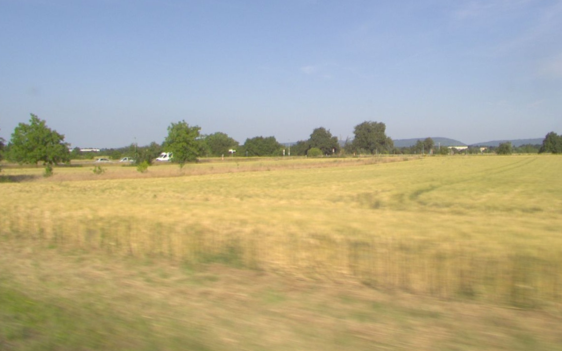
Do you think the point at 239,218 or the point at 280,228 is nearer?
the point at 280,228

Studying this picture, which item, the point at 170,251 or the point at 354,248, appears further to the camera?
the point at 170,251

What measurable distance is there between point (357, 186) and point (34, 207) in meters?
14.5

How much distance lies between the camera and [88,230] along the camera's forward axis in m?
9.91

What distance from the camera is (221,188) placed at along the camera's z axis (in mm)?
22451

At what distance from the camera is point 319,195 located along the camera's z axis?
18090mm

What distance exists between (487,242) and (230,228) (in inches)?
160

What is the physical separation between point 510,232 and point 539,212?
21.5ft

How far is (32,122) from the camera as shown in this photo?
7386 centimetres

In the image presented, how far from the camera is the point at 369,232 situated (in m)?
6.84

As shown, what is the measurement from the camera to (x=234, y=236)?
7688 millimetres

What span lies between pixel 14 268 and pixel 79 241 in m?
2.53

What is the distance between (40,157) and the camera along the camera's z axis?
73.5 m

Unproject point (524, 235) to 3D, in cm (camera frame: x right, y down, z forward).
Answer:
(368, 87, 696)

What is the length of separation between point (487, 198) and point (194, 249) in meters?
11.9

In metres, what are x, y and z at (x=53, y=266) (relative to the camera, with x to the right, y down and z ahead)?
(-3.41, 1.32, 7.74)

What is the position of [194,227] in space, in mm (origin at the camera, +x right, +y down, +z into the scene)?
(-1411, 827, 8280)

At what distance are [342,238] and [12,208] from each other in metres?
8.75

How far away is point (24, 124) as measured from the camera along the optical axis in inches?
2910

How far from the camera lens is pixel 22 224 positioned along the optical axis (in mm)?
11462

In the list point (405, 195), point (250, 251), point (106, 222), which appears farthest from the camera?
point (405, 195)

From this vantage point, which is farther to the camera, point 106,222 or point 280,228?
point 106,222

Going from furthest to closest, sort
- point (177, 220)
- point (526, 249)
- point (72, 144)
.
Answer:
point (72, 144), point (177, 220), point (526, 249)
